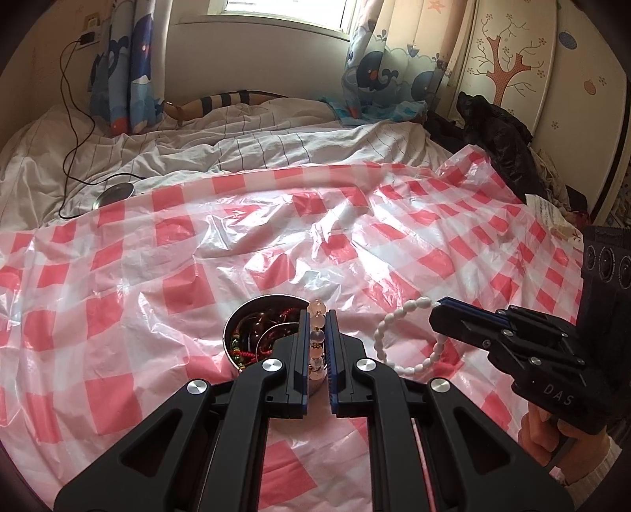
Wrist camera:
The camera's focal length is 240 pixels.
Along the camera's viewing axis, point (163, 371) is 17 cm out.
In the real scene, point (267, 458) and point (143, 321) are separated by 18 cm, point to point.
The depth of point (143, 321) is 20 cm.
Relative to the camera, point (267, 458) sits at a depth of 14 cm.
